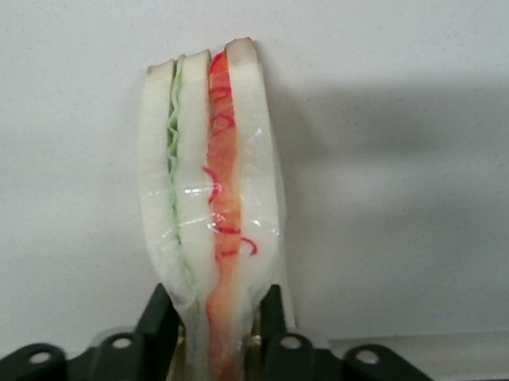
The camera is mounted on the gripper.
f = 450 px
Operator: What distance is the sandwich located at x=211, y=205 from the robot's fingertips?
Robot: 4 cm
